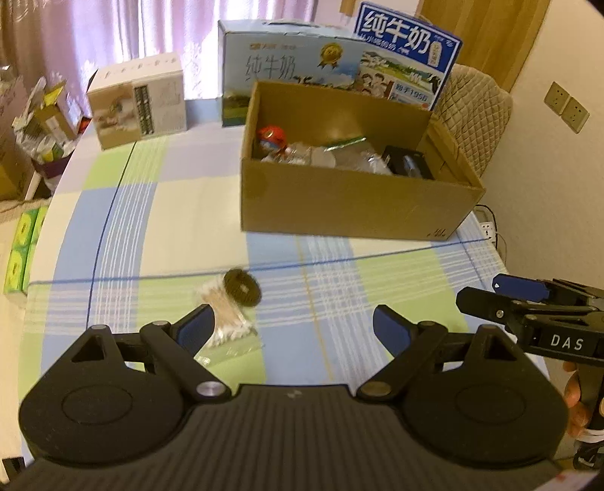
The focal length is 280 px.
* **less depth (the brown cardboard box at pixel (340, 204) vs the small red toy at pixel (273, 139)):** The brown cardboard box.
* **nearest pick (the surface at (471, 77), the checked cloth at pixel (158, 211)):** The checked cloth at pixel (158, 211).
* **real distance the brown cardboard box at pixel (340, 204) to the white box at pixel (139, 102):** 38.6 centimeters.
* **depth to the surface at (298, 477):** 3.6 centimeters.
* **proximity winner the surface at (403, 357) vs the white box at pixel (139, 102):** The surface at (403, 357).
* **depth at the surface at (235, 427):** 4.7 centimeters.
